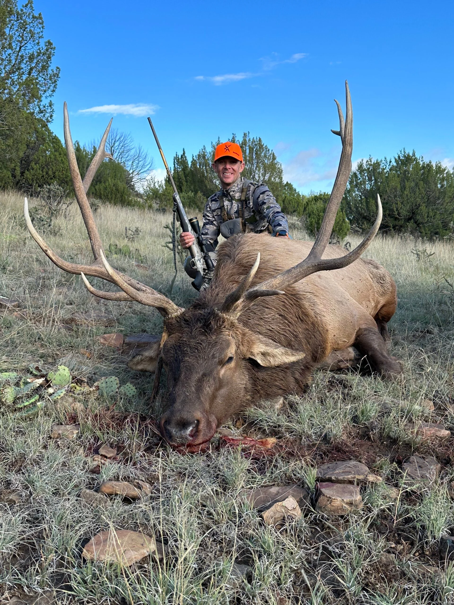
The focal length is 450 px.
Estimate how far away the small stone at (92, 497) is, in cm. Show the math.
Opposite edges: (80, 492), (107, 505)
Actual size ≈ 14.0 cm
Size in the image = √((107 − 80)² + (505 − 492)²) = 30 px
Distance from the camera = focal length × actual size / size in the image = 450 × 14.0 / 30 = 210.0 cm
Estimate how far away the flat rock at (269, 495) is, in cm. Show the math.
Opposite edges: (240, 497), (308, 495)
Actual size ≈ 32.0 cm
Size in the image = √((308 − 240)² + (497 − 495)²) = 68 px
Distance from the camera = focal length × actual size / size in the image = 450 × 32.0 / 68 = 211.8 cm
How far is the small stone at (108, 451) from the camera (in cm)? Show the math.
Opposite edges: (99, 448), (116, 455)
Actual size ≈ 10.4 cm
Size in the image = √((116 − 99)² + (455 − 448)²) = 18 px
Distance from the camera = focal length × actual size / size in the image = 450 × 10.4 / 18 = 260.0 cm
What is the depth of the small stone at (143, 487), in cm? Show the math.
Opposite edges: (133, 481), (151, 492)
Actual size ≈ 10.6 cm
Size in the image = √((151 − 133)² + (492 − 481)²) = 21 px
Distance from the camera = focal length × actual size / size in the image = 450 × 10.6 / 21 = 227.1 cm
